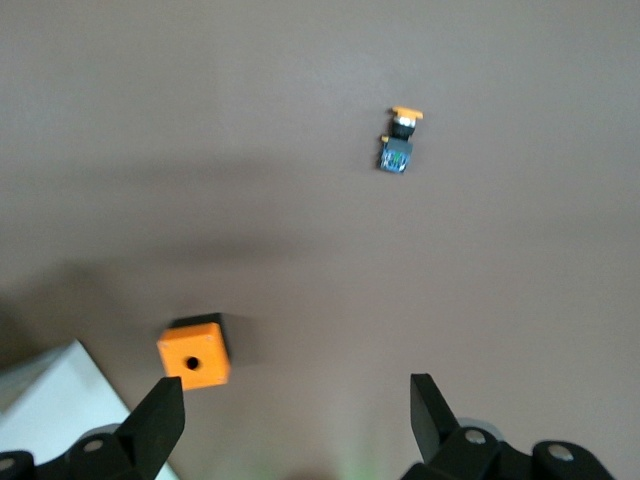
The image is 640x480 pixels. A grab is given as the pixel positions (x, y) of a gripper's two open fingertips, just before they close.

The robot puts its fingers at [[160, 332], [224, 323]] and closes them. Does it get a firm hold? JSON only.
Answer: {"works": true}

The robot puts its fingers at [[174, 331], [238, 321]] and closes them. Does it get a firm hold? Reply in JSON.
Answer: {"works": false, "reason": "finger_hits_object"}

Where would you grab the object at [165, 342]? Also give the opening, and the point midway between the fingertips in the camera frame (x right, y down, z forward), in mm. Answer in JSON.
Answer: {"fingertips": [[161, 329], [227, 331]], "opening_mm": 90, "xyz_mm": [-176, 123, 531]}

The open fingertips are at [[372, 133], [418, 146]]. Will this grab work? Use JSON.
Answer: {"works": true}

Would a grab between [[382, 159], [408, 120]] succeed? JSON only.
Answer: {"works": false, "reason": "too_narrow"}

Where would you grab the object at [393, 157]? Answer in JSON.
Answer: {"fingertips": [[374, 135], [416, 145]]}

